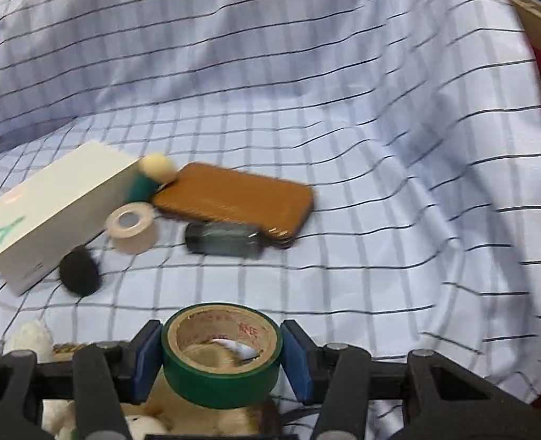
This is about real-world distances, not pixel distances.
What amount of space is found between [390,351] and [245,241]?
14.9 cm

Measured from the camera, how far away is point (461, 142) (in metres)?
0.308

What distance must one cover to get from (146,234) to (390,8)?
41.1 centimetres

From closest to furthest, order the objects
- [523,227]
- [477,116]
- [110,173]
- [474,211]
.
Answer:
[523,227], [477,116], [474,211], [110,173]

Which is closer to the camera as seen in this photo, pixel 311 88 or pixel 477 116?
pixel 477 116

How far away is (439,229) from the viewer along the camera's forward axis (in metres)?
0.309

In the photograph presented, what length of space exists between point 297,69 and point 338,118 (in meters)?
0.088

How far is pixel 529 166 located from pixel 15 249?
441mm

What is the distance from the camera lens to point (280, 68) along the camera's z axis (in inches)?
20.23

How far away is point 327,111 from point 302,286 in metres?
0.288

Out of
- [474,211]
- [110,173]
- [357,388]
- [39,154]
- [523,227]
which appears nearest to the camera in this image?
[357,388]

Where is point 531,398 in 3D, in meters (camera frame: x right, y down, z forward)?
(0.236, 0.151, 0.265)

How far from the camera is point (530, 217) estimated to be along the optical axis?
0.828ft

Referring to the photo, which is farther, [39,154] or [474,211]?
[39,154]

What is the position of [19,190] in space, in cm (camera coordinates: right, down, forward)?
(-26.5, -3.5, 35.7)

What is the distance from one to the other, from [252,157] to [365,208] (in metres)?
0.157

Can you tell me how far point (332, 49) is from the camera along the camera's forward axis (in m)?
0.492

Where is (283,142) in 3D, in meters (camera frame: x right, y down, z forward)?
(0.018, -0.097, 0.491)

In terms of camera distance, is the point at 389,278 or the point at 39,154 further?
the point at 39,154

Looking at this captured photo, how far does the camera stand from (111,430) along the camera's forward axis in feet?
0.179

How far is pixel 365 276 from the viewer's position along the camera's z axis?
325 mm

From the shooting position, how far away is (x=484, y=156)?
0.926 feet

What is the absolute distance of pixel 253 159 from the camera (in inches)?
18.30
